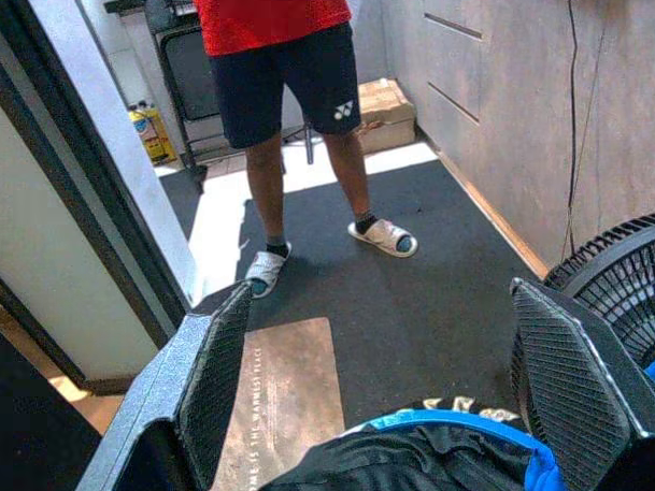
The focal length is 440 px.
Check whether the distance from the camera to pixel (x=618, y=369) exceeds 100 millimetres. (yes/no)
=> No
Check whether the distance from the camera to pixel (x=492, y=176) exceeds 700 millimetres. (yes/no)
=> Yes
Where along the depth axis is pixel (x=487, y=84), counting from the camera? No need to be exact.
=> 1168 millimetres
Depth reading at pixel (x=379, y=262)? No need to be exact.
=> 1309 millimetres
